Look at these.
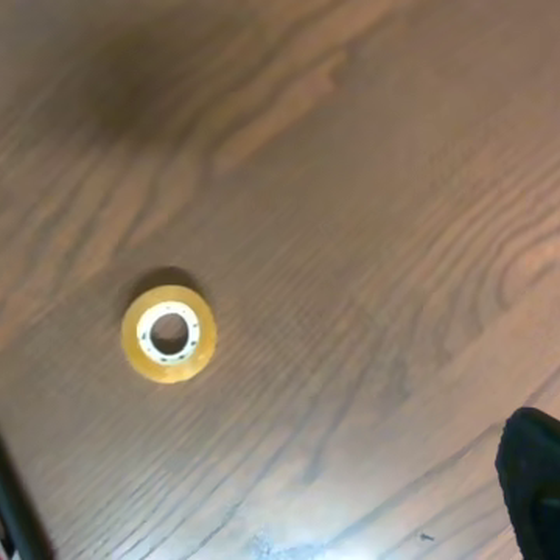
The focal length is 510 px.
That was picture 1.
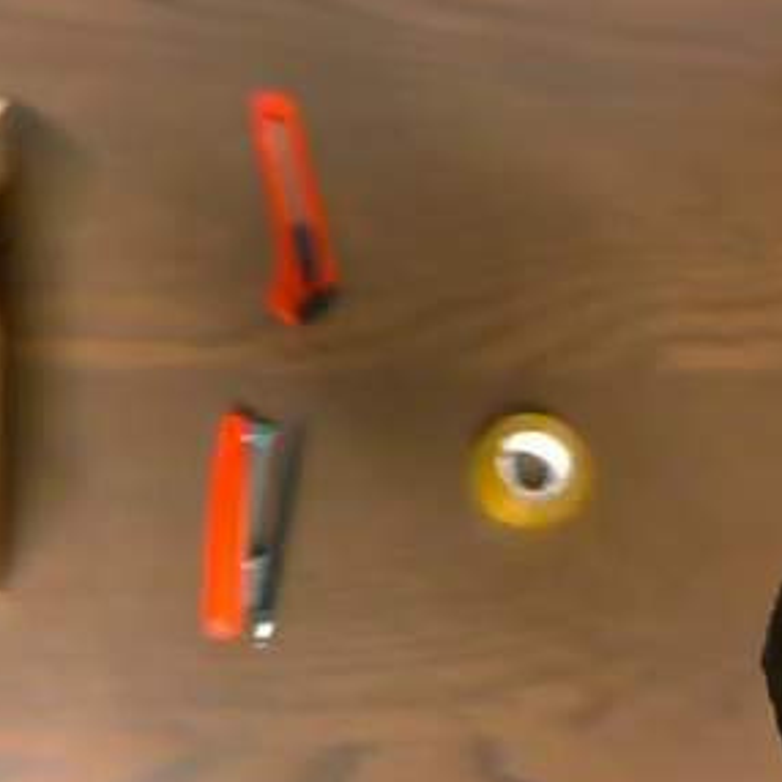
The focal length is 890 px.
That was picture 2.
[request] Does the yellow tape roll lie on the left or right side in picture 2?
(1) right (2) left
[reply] 1
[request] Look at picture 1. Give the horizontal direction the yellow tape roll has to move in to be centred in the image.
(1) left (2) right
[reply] 2
